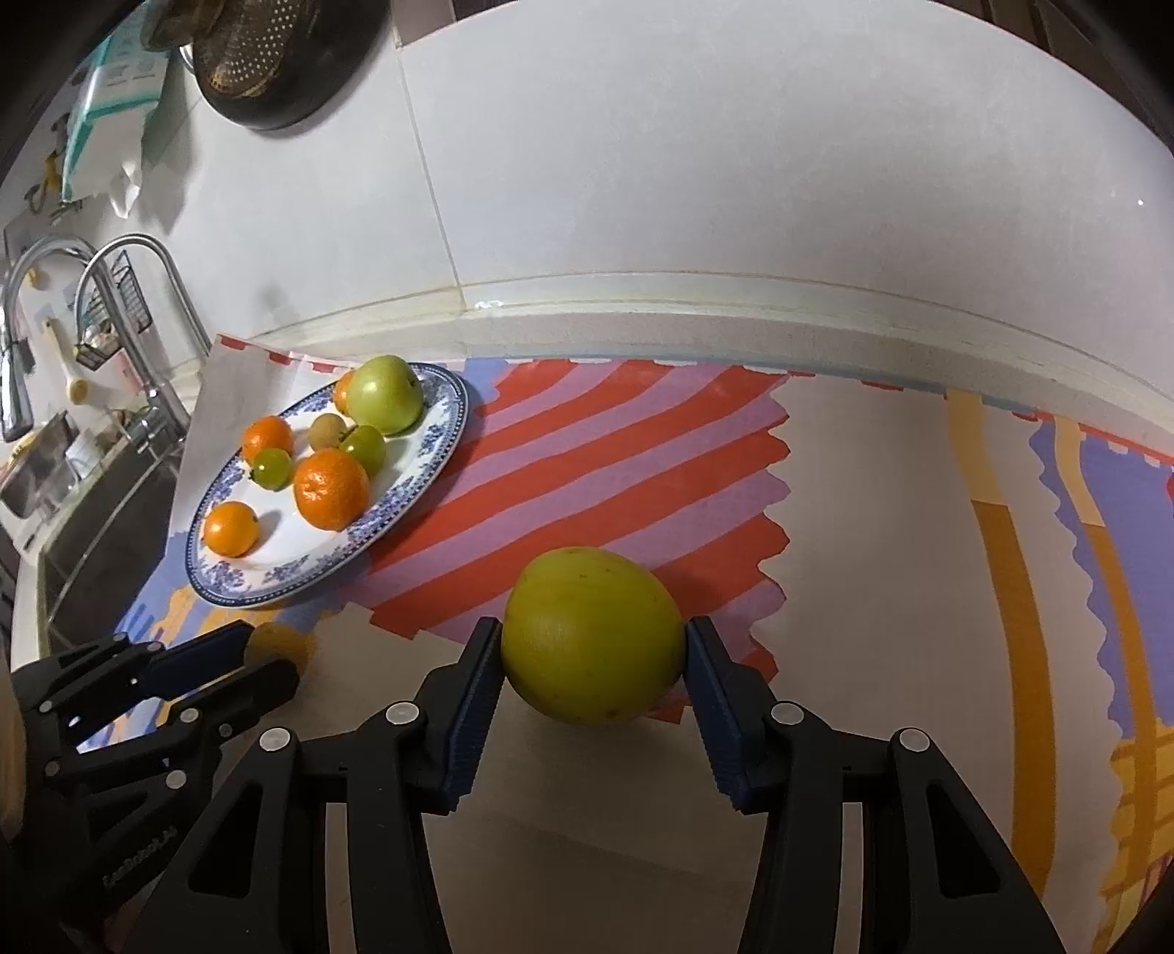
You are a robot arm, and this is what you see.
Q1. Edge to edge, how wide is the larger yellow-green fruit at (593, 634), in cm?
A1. about 4.5 cm

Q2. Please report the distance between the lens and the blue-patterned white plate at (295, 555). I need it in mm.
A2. about 198 mm

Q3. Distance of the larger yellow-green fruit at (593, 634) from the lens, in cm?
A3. about 10.0 cm

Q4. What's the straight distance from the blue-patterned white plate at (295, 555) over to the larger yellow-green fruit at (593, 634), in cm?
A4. about 18.4 cm

